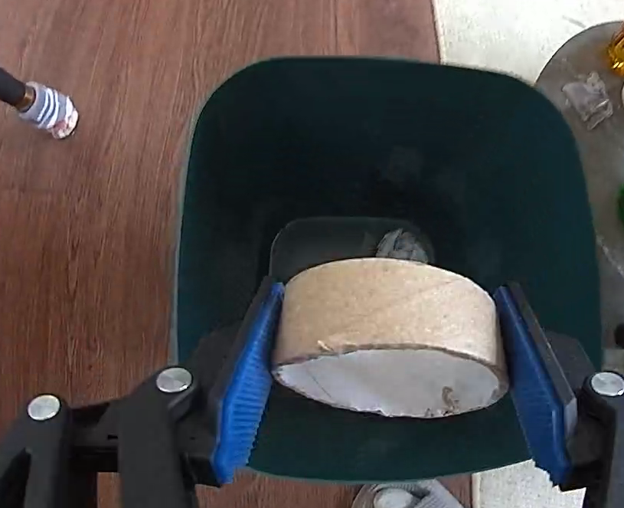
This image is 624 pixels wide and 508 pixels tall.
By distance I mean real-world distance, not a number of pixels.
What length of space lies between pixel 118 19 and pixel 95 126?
0.549 ft

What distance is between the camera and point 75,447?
7.5cm

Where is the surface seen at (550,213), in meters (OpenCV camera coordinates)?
(0.150, -0.022, 0.270)

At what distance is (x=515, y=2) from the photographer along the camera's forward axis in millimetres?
572

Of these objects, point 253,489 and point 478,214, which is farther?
point 253,489

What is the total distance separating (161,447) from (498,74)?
0.253 meters

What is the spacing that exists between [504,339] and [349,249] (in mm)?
405

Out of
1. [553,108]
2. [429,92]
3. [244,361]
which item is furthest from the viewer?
[429,92]

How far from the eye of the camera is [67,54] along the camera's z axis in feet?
1.843

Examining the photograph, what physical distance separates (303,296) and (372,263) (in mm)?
17

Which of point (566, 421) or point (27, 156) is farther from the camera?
point (27, 156)

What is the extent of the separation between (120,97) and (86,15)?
0.169m

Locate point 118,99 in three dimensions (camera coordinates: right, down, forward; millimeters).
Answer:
(-256, -186, 548)

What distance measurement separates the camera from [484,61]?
55.3cm

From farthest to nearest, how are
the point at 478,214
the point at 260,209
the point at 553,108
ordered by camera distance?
the point at 260,209 > the point at 478,214 > the point at 553,108

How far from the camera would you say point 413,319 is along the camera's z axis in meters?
0.093

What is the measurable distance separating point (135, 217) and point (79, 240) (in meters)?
0.080

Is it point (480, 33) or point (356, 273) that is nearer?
point (356, 273)

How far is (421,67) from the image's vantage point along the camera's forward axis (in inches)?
9.62

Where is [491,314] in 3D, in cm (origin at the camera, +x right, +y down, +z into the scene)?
(4.0, 1.5, 10.2)

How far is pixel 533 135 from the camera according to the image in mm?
263

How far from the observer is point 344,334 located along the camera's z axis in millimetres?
95

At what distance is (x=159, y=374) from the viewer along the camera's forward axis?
0.088m
